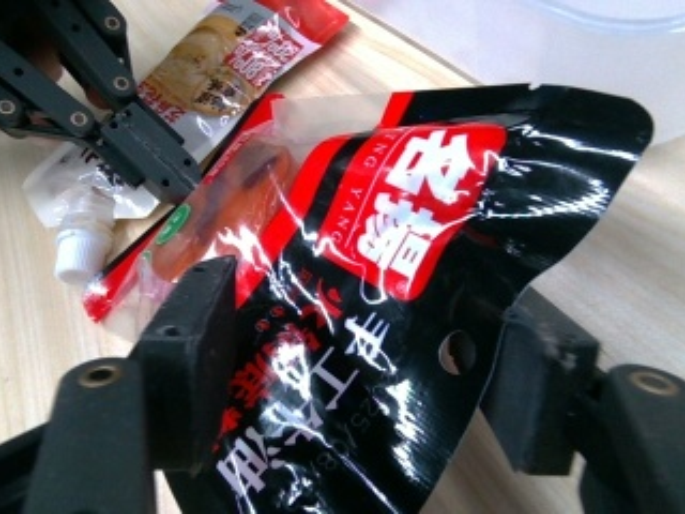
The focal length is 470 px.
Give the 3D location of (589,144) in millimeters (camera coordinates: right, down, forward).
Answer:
(39, -18, 78)

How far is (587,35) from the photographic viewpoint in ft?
0.355

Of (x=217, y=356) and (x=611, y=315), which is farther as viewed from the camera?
(x=611, y=315)

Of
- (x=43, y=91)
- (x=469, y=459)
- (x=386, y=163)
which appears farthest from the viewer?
(x=43, y=91)

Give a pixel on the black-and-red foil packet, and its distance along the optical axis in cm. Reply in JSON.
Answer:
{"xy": [403, 290], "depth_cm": 8.2}

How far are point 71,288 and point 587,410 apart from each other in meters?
0.190

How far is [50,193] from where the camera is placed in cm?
20.3

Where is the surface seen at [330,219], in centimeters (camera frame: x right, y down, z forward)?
(-0.2, -0.7, 9.0)

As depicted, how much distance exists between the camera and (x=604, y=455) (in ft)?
0.217

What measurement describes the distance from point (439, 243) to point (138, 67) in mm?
247

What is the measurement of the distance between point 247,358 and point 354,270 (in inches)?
1.07

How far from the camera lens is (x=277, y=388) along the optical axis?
8.6 cm

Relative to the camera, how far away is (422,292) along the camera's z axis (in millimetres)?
81

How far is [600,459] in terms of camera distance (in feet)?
0.221

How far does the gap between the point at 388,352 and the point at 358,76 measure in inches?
5.84

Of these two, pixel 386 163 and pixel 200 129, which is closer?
pixel 386 163

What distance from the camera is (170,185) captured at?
168 mm

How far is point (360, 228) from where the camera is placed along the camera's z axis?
93 mm
